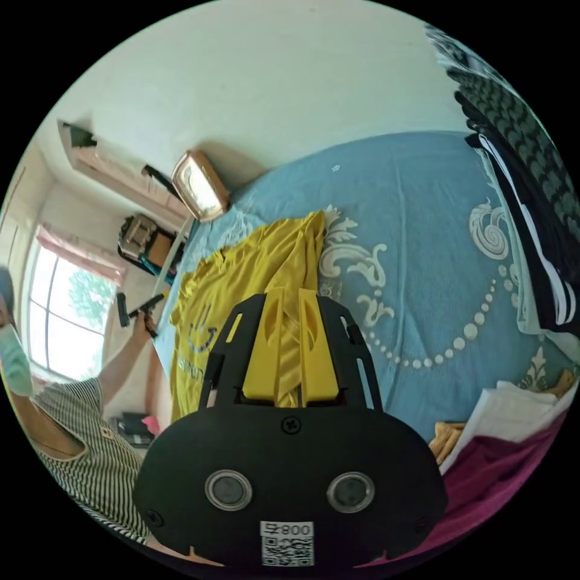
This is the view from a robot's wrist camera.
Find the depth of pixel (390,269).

approximately 218 millimeters

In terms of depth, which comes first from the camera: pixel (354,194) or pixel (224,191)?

pixel (354,194)

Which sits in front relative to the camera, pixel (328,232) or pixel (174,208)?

pixel (328,232)

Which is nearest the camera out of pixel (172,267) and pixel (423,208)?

pixel (423,208)

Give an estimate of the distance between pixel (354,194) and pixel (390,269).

approximately 182 millimeters

